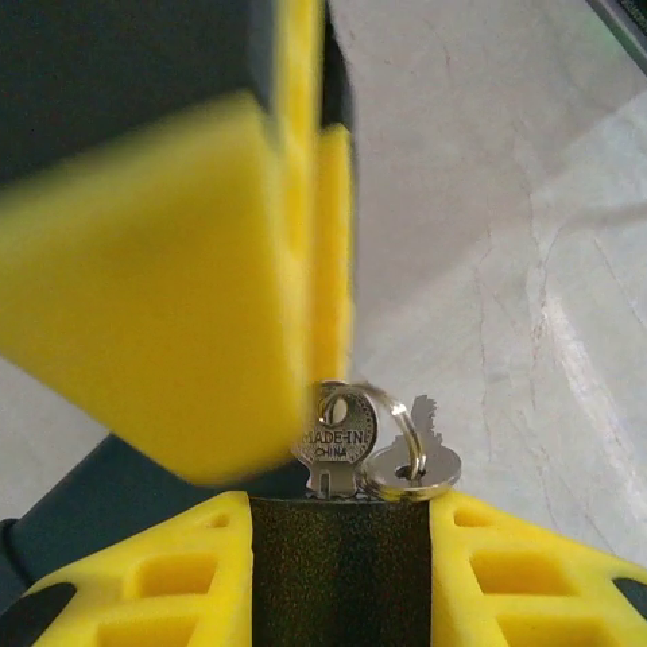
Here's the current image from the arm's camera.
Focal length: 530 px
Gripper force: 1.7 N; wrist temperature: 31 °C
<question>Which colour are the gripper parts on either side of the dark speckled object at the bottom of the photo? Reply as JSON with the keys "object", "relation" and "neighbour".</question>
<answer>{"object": "yellow gripper parts", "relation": "next to", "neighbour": "dark speckled object"}</answer>
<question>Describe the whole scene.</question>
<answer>Small silver keys on a metal ring sit at the top of a dark, speckled object between yellow gripper fingers. A blurred yellow piece and dark parts fill much of the left side. Behind them is a pale surface with faint vein-like lines.</answer>
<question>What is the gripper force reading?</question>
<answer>The gripper force reading is 1.7 N.</answer>
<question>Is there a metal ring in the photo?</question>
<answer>Yes, a metal ring is in view.</answer>
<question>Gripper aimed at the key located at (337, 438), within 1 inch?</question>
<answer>yes</answer>
